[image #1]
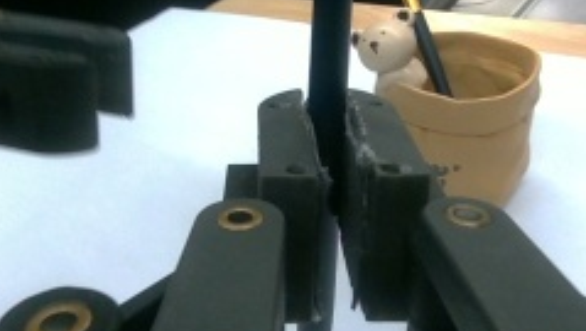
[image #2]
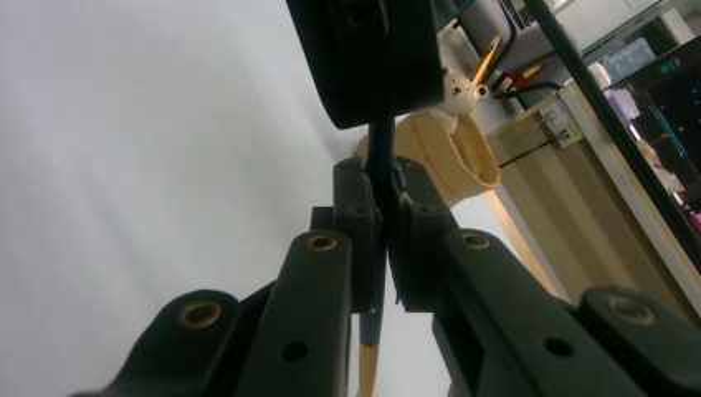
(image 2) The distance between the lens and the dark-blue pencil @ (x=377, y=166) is 8.8 cm.
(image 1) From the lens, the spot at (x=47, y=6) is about 118.8 cm away.
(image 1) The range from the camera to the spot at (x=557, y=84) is 36.9 cm.
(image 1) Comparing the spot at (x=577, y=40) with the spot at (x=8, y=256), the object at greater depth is the spot at (x=577, y=40).
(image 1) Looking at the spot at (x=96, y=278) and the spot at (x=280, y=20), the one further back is the spot at (x=280, y=20).
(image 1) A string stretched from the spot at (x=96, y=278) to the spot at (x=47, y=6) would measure 108.7 cm.
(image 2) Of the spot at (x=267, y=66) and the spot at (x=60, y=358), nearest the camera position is the spot at (x=60, y=358).
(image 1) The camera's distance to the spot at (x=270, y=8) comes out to 61.1 cm.
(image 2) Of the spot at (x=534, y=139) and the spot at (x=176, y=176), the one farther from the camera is the spot at (x=534, y=139).
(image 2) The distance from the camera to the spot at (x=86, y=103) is 16.4 cm.
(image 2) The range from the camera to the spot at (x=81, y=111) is 16.1 cm.
